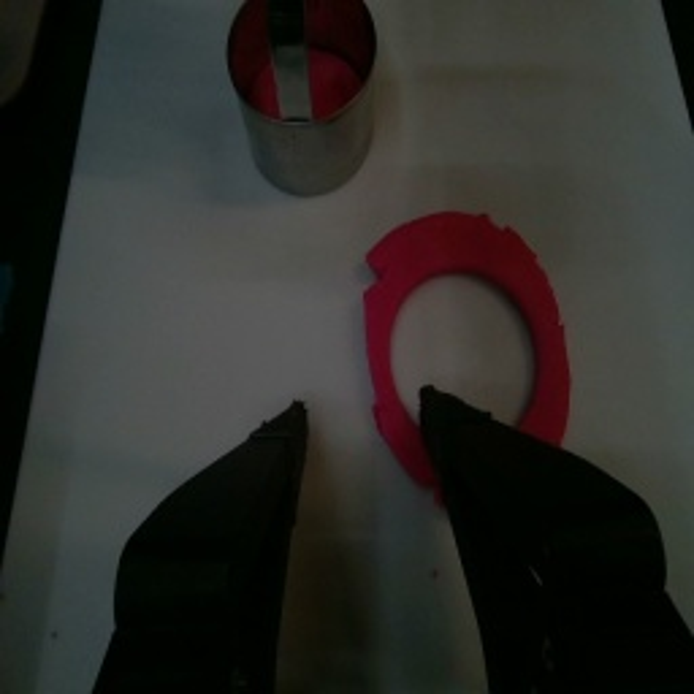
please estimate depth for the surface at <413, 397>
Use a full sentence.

The estimated depth of the surface at <413, 397> from the camera is 15.3 cm.

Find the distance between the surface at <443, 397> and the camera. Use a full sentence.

Seen from the camera, the surface at <443, 397> lies at a depth of 13.4 cm.

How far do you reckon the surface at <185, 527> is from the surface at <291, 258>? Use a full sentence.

A string stretched from the surface at <185, 527> to the surface at <291, 258> would measure 10.5 cm.

